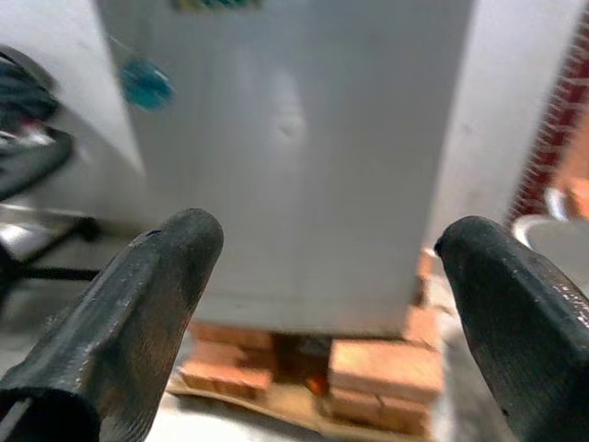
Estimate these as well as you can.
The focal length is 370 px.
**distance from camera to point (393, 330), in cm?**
72.6 cm

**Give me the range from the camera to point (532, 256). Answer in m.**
0.076 m

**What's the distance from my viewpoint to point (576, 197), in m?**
0.881 m

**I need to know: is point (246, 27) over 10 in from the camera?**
Yes

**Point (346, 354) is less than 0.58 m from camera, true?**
No

